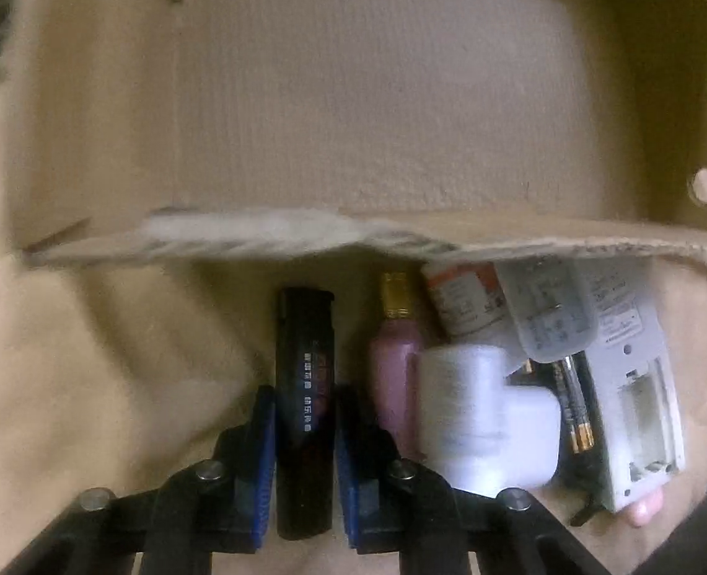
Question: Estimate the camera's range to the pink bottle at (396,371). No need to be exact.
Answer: Roughly 11 cm from the viewpoint.

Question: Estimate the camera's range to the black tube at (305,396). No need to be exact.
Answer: Roughly 10 cm from the viewpoint.

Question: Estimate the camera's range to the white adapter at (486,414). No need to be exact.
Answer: Roughly 10 cm from the viewpoint.

